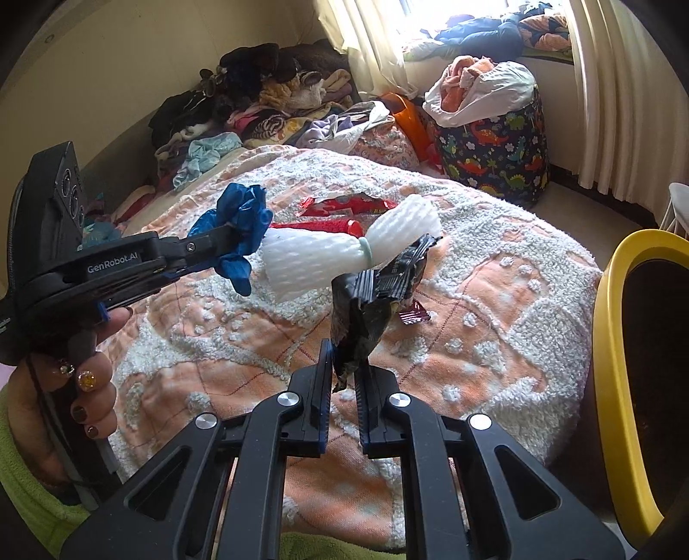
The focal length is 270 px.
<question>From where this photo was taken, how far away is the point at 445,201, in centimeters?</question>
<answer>Approx. 24.0 cm</answer>
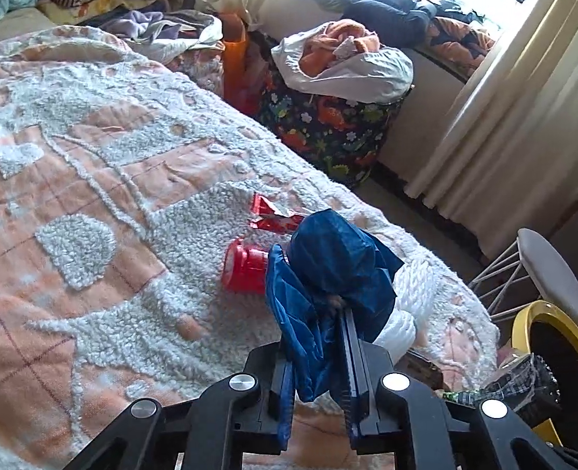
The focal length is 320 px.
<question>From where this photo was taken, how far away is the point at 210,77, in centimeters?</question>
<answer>Approx. 115.7 cm</answer>
